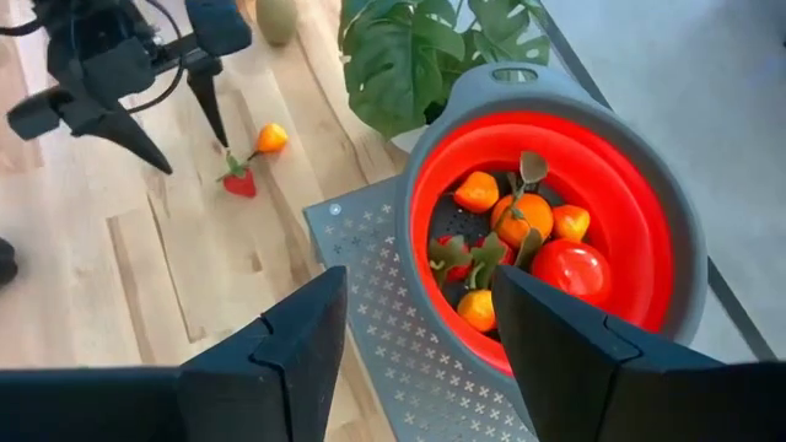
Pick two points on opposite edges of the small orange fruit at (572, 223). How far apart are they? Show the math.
Physical size: about 2.6 cm
Opposite edges: (554, 223), (588, 223)
Size in the image = 588 - 554 = 34 px
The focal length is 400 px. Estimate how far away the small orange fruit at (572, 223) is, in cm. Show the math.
Depth = focal length * physical size / size in the image = 400 * 2.6 / 34 = 30.6 cm
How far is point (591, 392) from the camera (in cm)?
6.5
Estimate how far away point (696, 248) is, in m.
0.254
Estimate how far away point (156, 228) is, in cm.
41.8
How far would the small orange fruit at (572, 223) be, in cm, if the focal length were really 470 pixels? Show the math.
Depth = focal length * physical size / size in the image = 470 * 2.6 / 34 = 35.9 cm
